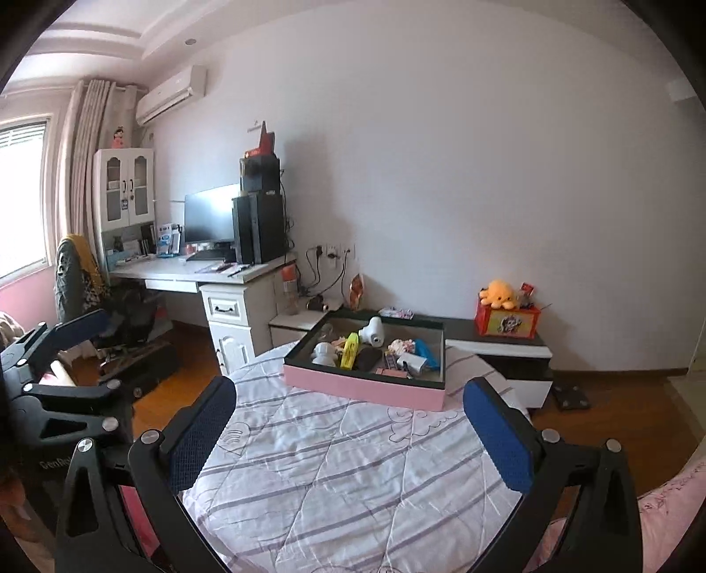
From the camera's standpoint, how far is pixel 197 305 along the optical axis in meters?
2.050

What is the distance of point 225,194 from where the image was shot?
4.800ft

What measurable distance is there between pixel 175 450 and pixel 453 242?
1477 mm

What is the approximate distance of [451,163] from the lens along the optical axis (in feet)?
4.010

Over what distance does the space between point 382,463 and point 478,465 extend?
13.0 centimetres

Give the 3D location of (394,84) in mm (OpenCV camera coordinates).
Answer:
(262, -1212, 1143)

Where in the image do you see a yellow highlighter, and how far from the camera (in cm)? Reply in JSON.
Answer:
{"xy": [350, 351], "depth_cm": 52.0}

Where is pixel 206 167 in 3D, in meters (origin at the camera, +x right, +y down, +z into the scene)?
(-1.026, -0.979, 1.615)

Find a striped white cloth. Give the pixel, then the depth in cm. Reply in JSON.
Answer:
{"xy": [335, 476], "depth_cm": 29.1}

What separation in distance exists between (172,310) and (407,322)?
2373 mm

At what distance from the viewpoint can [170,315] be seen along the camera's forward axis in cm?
221.1

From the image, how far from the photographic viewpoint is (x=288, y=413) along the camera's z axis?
403mm

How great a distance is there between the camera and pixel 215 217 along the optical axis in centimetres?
152.8

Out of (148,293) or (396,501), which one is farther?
(148,293)

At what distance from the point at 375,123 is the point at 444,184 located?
50.3 centimetres

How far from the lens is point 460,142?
116.7cm

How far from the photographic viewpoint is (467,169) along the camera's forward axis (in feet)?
3.960

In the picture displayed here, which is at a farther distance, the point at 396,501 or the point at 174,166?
the point at 174,166

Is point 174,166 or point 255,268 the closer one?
point 255,268
